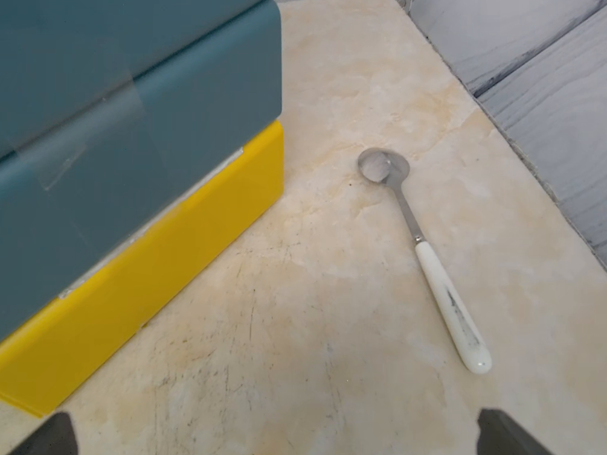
Operator: How far do the fingertips need to slide left or right to match up with the white-handled spoon located at (425, 253)?
Robot: right by 3.5 inches
Operator: What forward distance along the gripper's pointing direction separates the fingertips from the white-handled spoon located at (425, 253)?
Robot: about 6.5 inches
